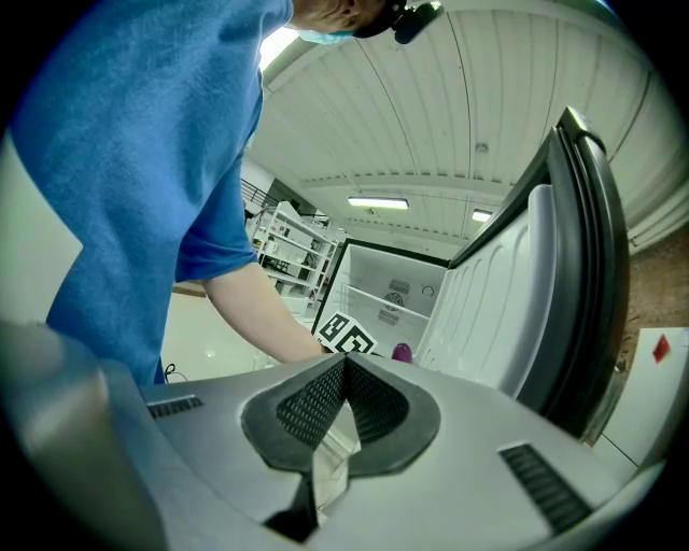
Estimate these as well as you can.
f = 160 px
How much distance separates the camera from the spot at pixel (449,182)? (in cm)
182.7 cm

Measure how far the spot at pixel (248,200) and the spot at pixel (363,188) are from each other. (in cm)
727.4 cm

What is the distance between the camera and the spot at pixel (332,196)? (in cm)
382.7 cm

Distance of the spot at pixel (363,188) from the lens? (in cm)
276.0 cm

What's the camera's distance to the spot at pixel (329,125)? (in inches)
67.2 in

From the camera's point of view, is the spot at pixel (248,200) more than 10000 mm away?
no

